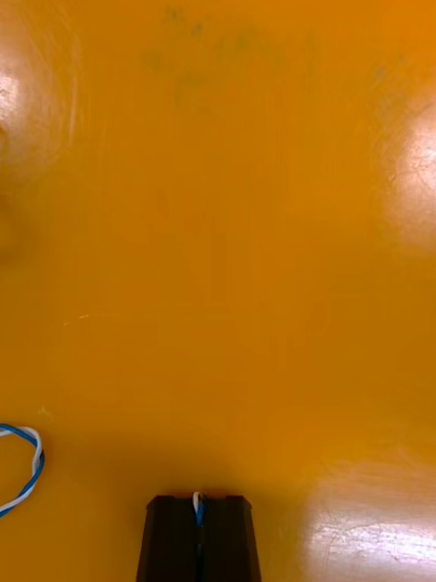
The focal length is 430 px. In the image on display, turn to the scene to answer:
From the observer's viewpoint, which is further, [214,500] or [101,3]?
[214,500]

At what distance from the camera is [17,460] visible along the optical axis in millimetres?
96

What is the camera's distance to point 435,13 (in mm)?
81

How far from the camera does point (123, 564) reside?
0.341ft

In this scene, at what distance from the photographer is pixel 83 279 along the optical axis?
3.47 inches

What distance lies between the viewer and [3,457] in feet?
0.314

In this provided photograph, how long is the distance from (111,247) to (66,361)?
0.027m

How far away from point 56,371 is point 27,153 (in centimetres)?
4.6

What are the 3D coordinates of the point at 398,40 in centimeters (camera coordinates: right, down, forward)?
(3.4, -4.7, 8.1)

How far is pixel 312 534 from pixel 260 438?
0.099 feet

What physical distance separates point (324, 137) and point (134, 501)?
91 mm

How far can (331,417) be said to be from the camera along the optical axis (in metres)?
0.097

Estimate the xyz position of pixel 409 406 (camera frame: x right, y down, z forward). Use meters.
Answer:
(0.043, 0.026, 0.097)

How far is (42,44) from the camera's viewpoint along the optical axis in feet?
0.258

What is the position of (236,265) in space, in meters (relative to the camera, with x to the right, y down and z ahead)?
(0.004, -0.005, 0.089)

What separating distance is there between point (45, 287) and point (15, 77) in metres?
0.041

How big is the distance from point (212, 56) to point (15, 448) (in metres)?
0.093

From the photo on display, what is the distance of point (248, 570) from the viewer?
8.0 cm

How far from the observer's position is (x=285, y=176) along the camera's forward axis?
8.6 centimetres
